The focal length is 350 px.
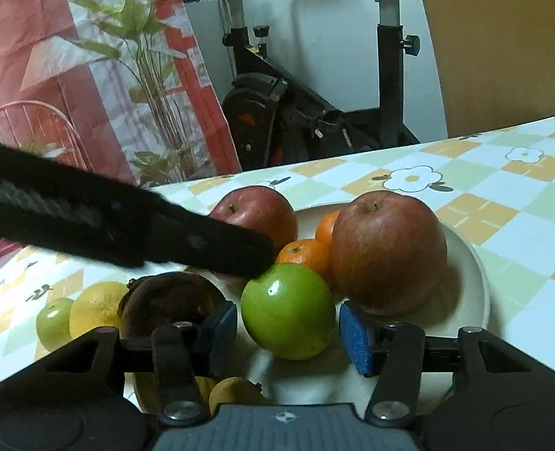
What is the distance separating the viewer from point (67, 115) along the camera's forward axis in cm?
86.5

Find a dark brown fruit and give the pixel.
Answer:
(174, 302)

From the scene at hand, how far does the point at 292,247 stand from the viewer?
8.04 inches

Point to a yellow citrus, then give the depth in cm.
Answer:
(97, 312), 19.2 cm

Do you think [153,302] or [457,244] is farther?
[457,244]

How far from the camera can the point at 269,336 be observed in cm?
13.8

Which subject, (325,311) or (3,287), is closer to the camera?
(325,311)

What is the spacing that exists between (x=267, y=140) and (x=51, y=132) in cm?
72.7

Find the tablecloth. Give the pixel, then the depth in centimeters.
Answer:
(549, 217), 19.8 centimeters

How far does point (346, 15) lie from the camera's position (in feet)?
3.52

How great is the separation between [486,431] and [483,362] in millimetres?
26

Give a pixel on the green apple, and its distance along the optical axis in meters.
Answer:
(288,312), 0.136 meters

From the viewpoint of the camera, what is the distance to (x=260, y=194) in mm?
223

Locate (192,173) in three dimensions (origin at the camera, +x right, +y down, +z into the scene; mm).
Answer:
(-289, -177, 1171)

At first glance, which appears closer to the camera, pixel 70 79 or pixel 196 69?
pixel 70 79

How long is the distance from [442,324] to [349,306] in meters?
0.07

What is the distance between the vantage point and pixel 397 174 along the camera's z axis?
1.089 feet

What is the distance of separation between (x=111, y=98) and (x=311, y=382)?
104.9cm

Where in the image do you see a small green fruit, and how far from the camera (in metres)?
(52, 321), 0.213 metres

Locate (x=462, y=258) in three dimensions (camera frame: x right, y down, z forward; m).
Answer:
(0.098, 0.018, 0.169)

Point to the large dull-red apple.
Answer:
(388, 250)

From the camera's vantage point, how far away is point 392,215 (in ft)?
0.52

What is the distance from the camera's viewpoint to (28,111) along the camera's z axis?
780 mm
